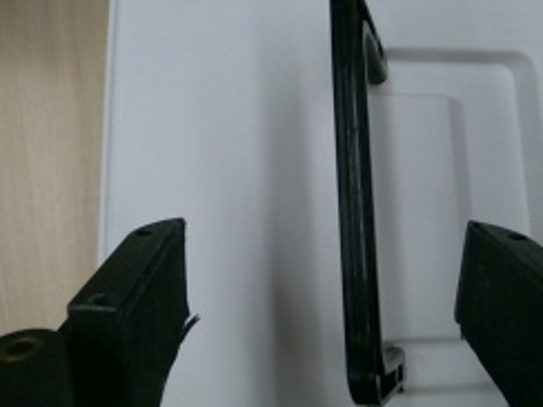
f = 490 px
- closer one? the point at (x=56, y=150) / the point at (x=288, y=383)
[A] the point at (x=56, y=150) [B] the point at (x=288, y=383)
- [B] the point at (x=288, y=383)
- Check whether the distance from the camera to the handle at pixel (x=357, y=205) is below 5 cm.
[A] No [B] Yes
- [A] No
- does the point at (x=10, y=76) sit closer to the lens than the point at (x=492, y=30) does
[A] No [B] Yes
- [A] No
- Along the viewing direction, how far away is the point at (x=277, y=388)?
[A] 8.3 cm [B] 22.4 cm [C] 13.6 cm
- [C] 13.6 cm
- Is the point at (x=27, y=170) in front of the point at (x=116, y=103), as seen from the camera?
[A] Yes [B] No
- [B] No
